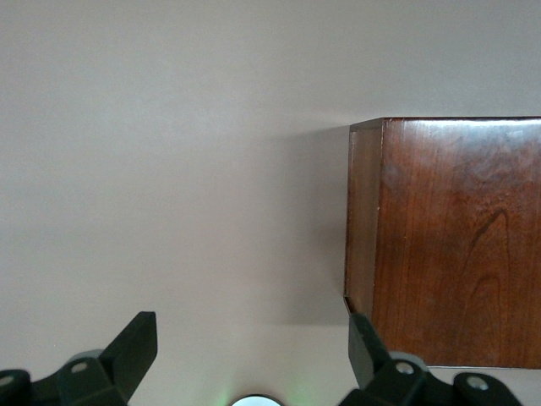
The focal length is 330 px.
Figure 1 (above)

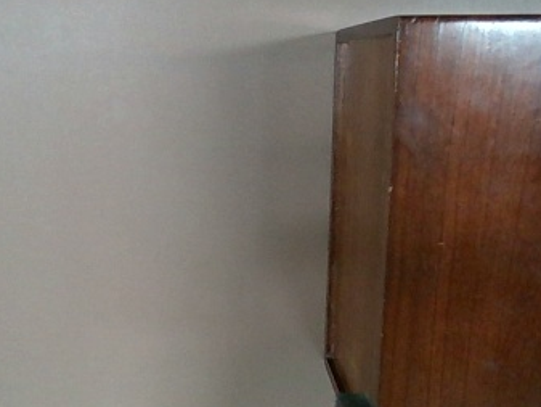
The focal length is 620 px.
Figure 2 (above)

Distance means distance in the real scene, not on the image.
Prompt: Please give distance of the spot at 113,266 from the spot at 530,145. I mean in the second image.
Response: 40.9 centimeters

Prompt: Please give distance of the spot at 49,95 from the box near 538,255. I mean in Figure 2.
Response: 45.2 centimeters

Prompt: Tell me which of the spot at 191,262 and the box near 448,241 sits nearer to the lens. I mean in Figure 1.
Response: the box near 448,241

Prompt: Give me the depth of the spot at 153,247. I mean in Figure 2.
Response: 64.2 centimeters

